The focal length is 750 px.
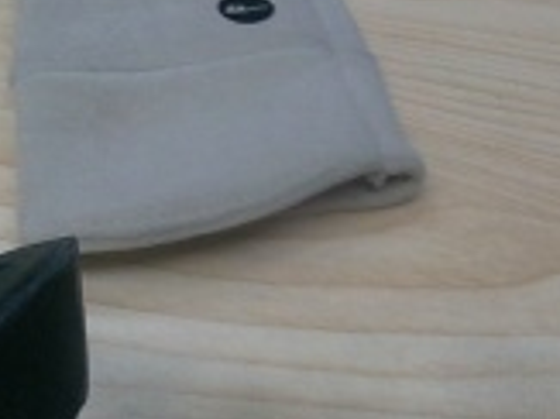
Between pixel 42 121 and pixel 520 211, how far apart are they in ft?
0.360

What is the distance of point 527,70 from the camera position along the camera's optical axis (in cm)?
20.8

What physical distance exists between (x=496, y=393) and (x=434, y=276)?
29 millimetres

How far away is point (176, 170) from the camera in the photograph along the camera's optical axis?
6.26 inches

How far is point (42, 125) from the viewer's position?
17.1 centimetres

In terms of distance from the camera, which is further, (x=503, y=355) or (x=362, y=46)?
(x=362, y=46)

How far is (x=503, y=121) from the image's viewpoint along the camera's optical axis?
191 millimetres

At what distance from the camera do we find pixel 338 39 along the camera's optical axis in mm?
199

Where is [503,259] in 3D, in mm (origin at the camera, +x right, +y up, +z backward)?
(48, -11, -157)

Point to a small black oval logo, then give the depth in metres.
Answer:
[245, 5], 0.198 metres

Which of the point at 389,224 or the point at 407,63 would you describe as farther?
the point at 407,63

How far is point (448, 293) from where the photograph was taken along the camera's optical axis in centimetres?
14.9

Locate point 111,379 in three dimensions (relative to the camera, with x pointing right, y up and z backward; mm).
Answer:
(-29, -30, -132)

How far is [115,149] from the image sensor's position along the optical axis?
166 mm

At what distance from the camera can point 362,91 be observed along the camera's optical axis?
7.13 inches

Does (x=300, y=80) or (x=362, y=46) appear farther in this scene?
(x=362, y=46)

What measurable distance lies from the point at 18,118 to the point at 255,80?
54 millimetres

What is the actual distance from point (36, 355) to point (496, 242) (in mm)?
109
